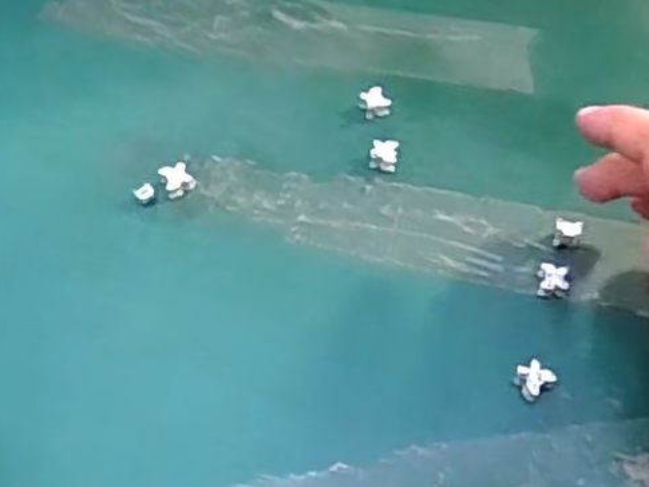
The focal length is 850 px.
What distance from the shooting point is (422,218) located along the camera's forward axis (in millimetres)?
351

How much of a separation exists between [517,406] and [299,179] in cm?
13.0

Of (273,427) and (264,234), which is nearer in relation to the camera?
(273,427)

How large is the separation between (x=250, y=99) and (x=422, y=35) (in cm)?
9.1

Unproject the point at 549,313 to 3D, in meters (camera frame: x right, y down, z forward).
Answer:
(0.087, 0.027, 0.325)

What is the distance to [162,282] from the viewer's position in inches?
13.06

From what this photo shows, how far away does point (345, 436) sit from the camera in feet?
0.98

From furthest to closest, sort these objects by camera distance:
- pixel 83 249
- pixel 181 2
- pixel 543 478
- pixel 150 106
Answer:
pixel 181 2
pixel 150 106
pixel 83 249
pixel 543 478

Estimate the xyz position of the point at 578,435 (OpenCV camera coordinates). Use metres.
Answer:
(0.090, 0.068, 0.299)

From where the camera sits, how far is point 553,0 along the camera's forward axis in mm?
424

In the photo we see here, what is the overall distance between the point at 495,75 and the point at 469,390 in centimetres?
16.0

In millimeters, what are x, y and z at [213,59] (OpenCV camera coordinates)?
(-51, -85, 396)

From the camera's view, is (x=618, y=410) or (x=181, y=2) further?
(x=181, y=2)

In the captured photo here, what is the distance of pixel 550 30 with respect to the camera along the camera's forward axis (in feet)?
1.35

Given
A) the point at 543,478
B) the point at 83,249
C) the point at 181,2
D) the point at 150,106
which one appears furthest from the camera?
the point at 181,2

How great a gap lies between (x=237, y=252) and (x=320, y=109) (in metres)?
0.08

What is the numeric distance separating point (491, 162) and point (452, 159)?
0.02m

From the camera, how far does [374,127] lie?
37.7 cm

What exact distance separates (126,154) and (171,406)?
0.386 ft

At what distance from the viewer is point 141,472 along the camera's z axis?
287 mm

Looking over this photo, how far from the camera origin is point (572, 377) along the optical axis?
311mm

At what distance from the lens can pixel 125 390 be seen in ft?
1.00
